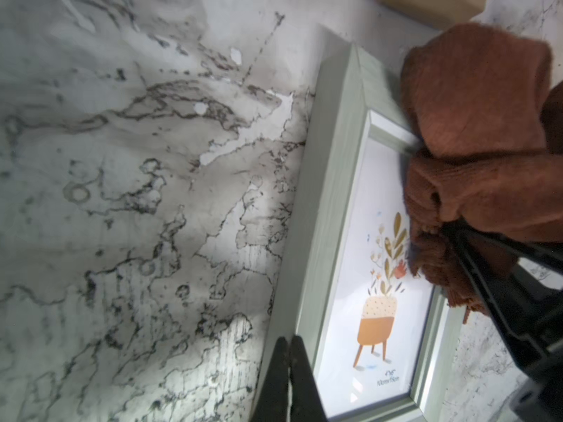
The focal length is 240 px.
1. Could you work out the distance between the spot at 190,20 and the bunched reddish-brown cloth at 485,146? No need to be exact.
11 cm.
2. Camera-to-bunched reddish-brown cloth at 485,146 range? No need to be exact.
9 cm.
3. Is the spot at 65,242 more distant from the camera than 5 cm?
Yes.
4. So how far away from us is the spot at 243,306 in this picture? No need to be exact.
10 cm.
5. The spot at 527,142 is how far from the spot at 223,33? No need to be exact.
11 cm.
